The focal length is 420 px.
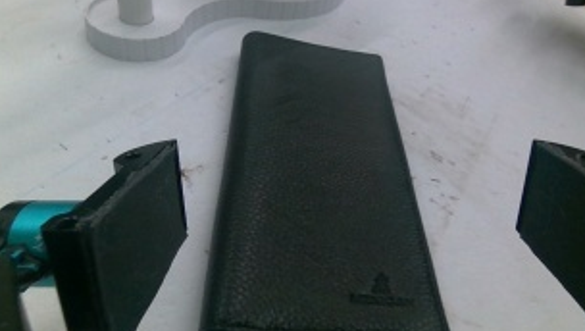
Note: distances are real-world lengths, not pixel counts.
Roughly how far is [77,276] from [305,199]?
0.124 m

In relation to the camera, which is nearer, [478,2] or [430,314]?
[430,314]

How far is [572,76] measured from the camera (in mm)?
351

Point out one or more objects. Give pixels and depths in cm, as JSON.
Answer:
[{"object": "long black leather wallet", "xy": [320, 206], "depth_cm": 18.5}]

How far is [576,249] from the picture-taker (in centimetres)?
8.2

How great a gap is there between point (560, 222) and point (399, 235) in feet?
0.324

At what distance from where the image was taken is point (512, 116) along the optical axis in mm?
292

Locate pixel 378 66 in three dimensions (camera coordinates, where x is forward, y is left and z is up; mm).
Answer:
(270, -56, 65)

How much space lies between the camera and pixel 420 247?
0.182 m

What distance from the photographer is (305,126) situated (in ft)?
0.712

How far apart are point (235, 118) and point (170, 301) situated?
0.307ft

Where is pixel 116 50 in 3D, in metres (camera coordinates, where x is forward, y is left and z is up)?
(0.250, 0.103, 0.068)

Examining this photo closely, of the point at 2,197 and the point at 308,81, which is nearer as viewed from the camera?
the point at 2,197

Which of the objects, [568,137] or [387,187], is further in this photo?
[568,137]

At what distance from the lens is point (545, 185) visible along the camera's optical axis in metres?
0.092

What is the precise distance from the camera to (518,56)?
0.354 metres

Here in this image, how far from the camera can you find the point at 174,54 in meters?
0.265

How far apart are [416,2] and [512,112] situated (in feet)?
0.498
